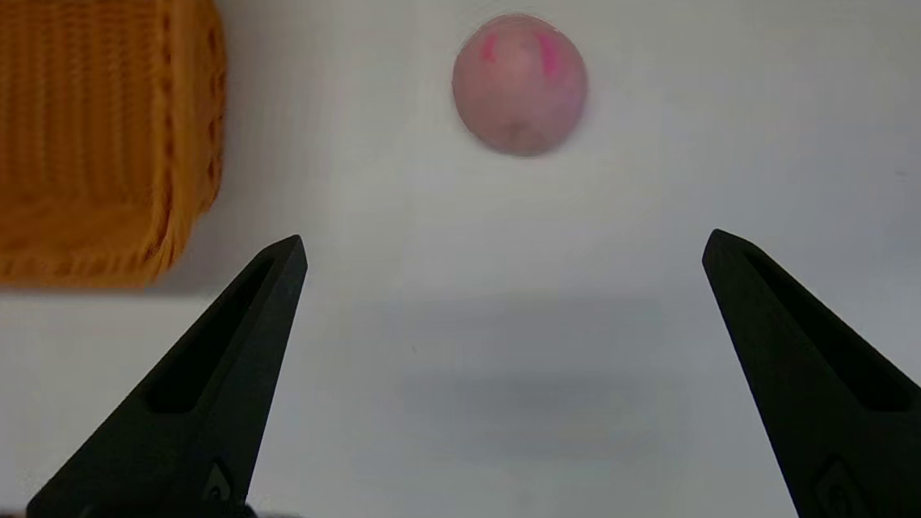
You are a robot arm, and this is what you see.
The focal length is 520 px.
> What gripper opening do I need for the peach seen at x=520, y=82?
7.1 cm
